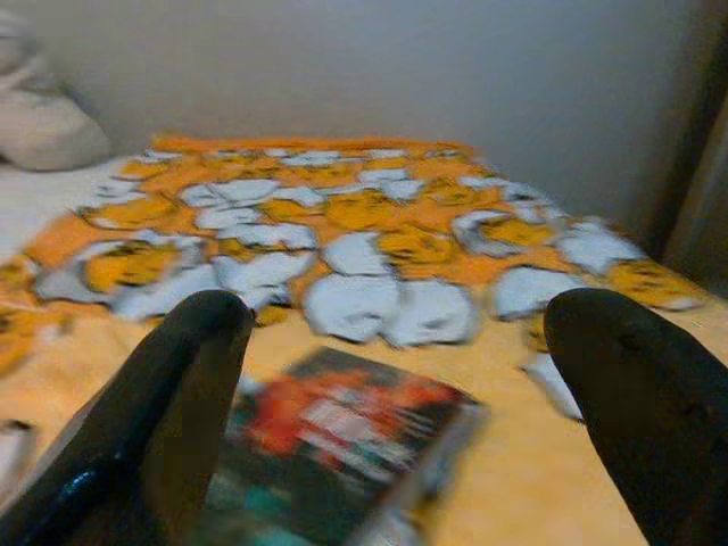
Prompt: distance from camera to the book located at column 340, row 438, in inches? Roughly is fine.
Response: Estimated at 11 in.

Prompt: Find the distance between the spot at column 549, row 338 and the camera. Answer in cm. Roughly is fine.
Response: Somewhere near 10 cm.

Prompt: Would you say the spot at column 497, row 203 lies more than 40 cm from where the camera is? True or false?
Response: true

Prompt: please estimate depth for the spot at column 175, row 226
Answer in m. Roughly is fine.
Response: It's 0.65 m away.

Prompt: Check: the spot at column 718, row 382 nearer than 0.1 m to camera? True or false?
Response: true

